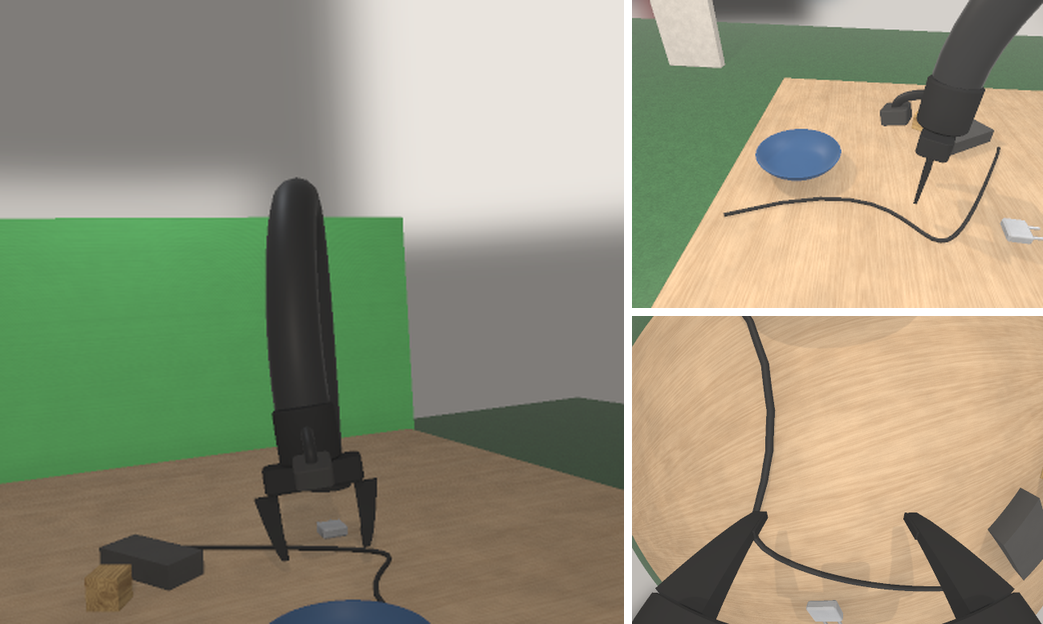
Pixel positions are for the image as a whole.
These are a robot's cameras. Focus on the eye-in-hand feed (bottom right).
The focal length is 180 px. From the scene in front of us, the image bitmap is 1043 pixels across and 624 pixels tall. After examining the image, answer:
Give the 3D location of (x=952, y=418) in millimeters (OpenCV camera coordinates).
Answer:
(83, -37, 110)

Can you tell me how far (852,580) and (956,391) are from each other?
0.18m

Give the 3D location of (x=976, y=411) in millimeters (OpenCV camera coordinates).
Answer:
(106, -44, 106)

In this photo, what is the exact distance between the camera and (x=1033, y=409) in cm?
9.4

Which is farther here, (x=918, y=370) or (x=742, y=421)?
(x=742, y=421)

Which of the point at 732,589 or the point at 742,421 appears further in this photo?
the point at 732,589

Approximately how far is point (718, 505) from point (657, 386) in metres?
0.17

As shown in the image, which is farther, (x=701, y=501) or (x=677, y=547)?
(x=677, y=547)

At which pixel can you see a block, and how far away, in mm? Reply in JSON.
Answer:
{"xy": [1020, 533], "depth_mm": 97}

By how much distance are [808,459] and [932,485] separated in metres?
0.09

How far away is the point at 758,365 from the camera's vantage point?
112mm

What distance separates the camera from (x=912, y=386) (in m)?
0.11

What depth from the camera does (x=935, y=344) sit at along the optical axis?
0.317 feet

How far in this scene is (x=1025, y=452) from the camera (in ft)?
0.35

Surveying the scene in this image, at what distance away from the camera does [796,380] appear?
0.374 ft

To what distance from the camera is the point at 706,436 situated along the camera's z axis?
0.13m

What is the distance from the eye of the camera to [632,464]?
0.513 feet

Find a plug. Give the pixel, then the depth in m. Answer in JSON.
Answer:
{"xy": [825, 611], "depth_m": 0.155}

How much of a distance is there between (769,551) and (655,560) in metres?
0.36
